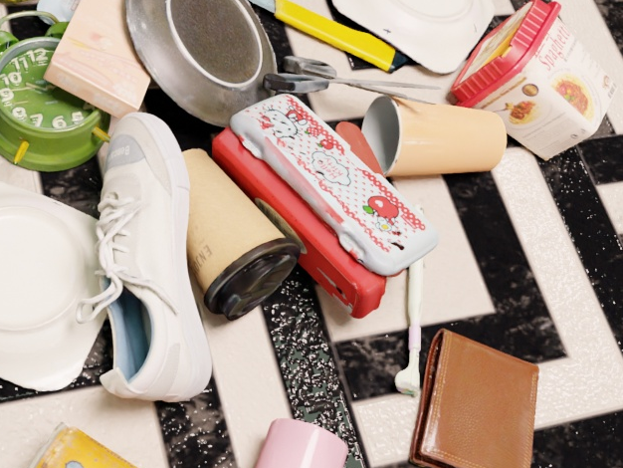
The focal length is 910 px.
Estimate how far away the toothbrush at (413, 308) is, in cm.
82.8
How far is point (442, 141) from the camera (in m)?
0.840
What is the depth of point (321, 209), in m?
0.740
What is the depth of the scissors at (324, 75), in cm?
86.3
